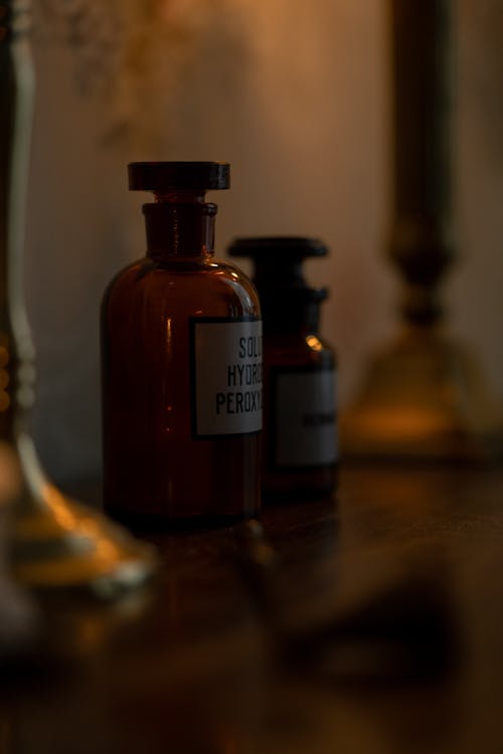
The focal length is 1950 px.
<question>Is the amber glass bottle at (180, 364) less than 200 centimetres from the camera? Yes or no?</question>
<answer>yes</answer>
<question>Is distance camera to the paper label on bottle at (226, 376) smaller than 48 centimetres? Yes or no?</question>
<answer>no</answer>
<question>How far off is the bottle shoulder at (183, 287) from whoever took this picture? Use centimetres. Tell me briefly.</question>
<answer>Estimated at 95 centimetres.</answer>
<question>Distance between pixel (230, 598) and the bottle neck at (180, 229) please
Use centimetres. Tell me briefly.</question>
<answer>~22 centimetres</answer>
<question>Hey, which is nearer the camera, pixel (230, 598) or the bottle neck at (180, 229)? Answer in a sentence.</question>
<answer>Pixel (230, 598) sits closer.</answer>
